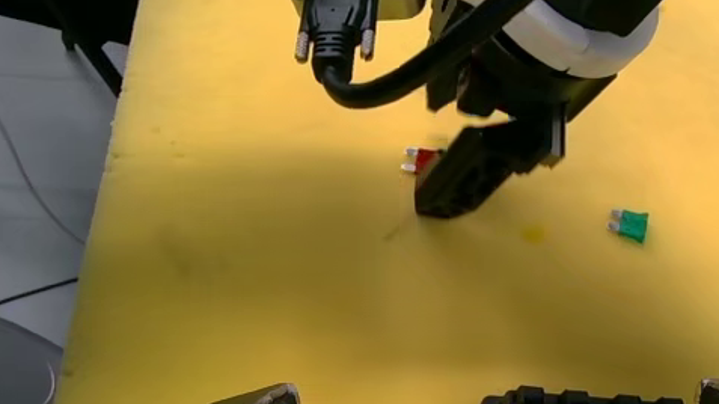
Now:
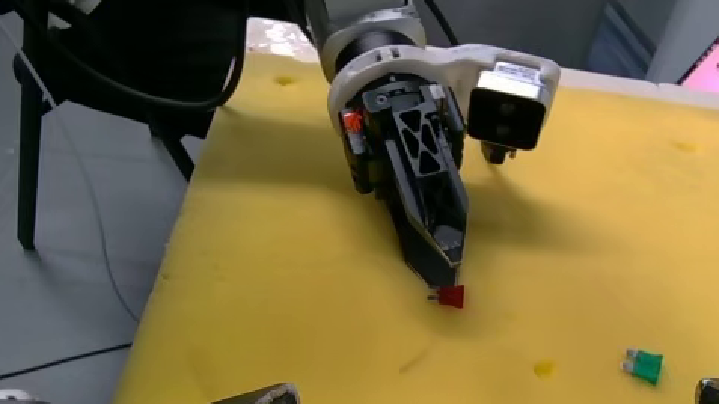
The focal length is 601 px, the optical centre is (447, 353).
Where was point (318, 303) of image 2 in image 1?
[289, 175]
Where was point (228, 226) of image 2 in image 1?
[179, 100]
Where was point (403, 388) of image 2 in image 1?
[389, 255]
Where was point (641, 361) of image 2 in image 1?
[627, 220]
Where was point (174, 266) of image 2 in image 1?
[124, 143]
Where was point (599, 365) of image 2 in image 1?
[585, 226]
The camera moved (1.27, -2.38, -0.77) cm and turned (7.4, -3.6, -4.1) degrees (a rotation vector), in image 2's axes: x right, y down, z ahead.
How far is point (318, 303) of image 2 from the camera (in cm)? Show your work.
In image 1: (289, 175)
Lens distortion: small
Corrected for the turn = (289, 175) rotated by (-7.4, 3.6, 4.1) degrees = (343, 250)
Disparity in y = 250 - 303 = -53 px
Pixels from centre = 250 - 353 = -103 px
Depth = (focal length * move down - pixels from centre * move ahead) / disparity = (601 * (-2.38) - (-103) * (-0.77)) / (-53) = (-1430.38 - 79.31) / (-53) = -1509.69 / (-53) = 28.5 cm
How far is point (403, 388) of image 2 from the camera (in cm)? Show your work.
In image 1: (389, 255)
Lens distortion: small
Corrected for the turn = (389, 255) rotated by (-7.4, 3.6, 4.1) degrees = (432, 331)
Disparity in y = 331 - 388 = -57 px
Pixels from centre = 331 - 353 = -22 px
Depth = (focal length * move down - pixels from centre * move ahead) / disparity = (601 * (-2.38) - (-22) * (-0.77)) / (-57) = (-1430.38 - 16.94) / (-57) = -1447.32 / (-57) = 25.4 cm
